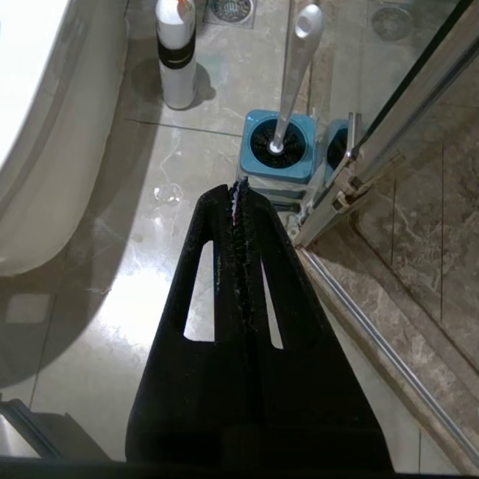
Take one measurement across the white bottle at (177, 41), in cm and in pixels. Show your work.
Actual size ≈ 5.4 cm
Edges: (158, 41), (194, 41)
Size in pixels = 194 - 158 = 36 px
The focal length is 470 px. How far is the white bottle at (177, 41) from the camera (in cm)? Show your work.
Depth = focal length · actual size / size in pixels = 470 · 5.4 / 36 = 70.5 cm
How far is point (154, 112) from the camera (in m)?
0.867
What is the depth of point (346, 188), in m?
0.518
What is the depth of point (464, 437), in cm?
64.5
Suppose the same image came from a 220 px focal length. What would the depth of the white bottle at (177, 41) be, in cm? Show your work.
Depth = focal length · actual size / size in pixels = 220 · 5.4 / 36 = 33.0 cm
